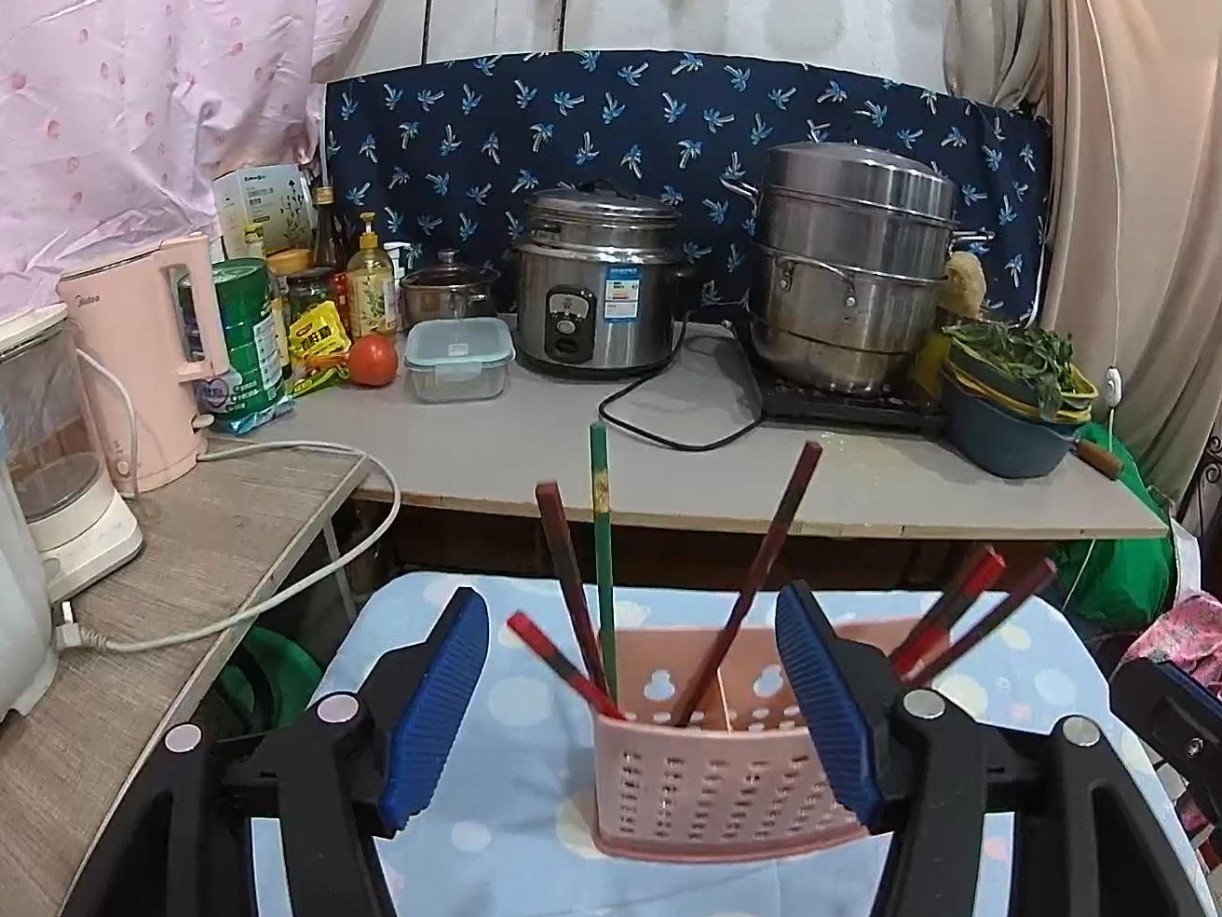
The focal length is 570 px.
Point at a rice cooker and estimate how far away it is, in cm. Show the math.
Pixel: (600, 285)
Opposite edges: (600, 193), (600, 376)
Size in pixels = 376 - 193 = 183 px
Physical size ≈ 25.7 cm
Depth = focal length · physical size / size in pixels = 570 · 25.7 / 183 = 80.0 cm
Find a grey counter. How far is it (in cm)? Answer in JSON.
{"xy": [535, 462], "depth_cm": 61.8}
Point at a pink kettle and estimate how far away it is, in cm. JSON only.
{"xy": [153, 360], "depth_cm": 42.4}
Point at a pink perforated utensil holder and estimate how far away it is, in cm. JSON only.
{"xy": [721, 770], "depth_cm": 22.4}
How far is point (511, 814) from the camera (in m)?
0.295
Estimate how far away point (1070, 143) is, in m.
0.713
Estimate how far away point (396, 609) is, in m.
0.456
